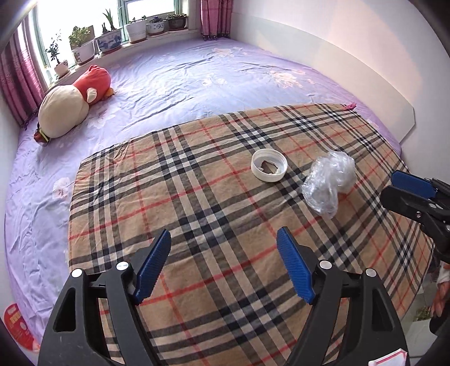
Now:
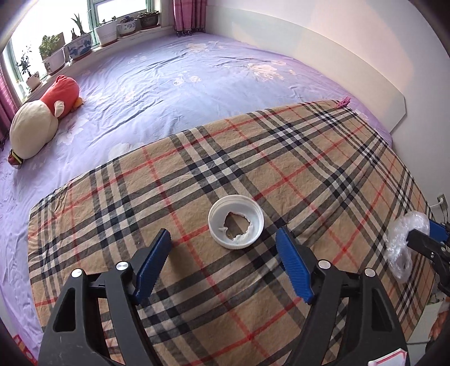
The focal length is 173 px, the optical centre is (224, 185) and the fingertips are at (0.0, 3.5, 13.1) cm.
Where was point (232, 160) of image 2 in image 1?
[264, 133]
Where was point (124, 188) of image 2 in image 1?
[185, 143]
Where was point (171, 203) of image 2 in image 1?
[224, 153]
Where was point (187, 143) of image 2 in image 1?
[232, 120]
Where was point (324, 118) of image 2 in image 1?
[332, 115]
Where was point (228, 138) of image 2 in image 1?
[261, 120]
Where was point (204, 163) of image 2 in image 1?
[245, 133]
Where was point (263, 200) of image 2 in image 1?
[286, 157]
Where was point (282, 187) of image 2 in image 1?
[298, 152]
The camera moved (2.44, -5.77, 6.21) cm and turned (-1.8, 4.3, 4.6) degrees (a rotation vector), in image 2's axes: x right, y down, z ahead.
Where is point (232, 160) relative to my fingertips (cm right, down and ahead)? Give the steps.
In image 1: (264, 133)
Lens distortion: too large to triangulate
Depth: about 16.3 cm
Right of the camera = (x - centre x) * depth / focal length = (232 - 224) * 16.3 / 173 = 0.8 cm
Down from the camera = (y - centre y) * depth / focal length = (160 - 185) * 16.3 / 173 = -2.4 cm
From the fingertips = (right, down, depth) - fingertips = (0.8, -2.4, 16.3) - (0.0, 3.5, 13.1) = (0.8, -5.9, 3.2) cm
Between the fingers? no
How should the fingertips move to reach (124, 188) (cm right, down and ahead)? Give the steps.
In image 1: (185, 143)
Lens distortion: large, but it has little effect on this depth
With the camera's turn undone = (185, 143) rotated by (1.8, -4.3, -4.6) degrees = (167, 140)
Disparity in y = 140 - 188 = -48 px
Pixels from centre = 140 - 185 = -45 px
Depth = (focal length * move down - pixels from centre * move ahead) / disparity = (173 * (-5.77) - (-45) * 6.21) / (-48) = (-998.21 - (-279.45)) / (-48) = -718.76 / (-48) = 15.0 cm
Right of the camera: about -9.8 cm
Down from the camera: about 0.3 cm
From the fingertips = (right, down, depth) - fingertips = (-9.8, 0.3, 15.0) - (0.0, 3.5, 13.1) = (-9.8, -3.2, 1.9) cm
Between the fingers? no
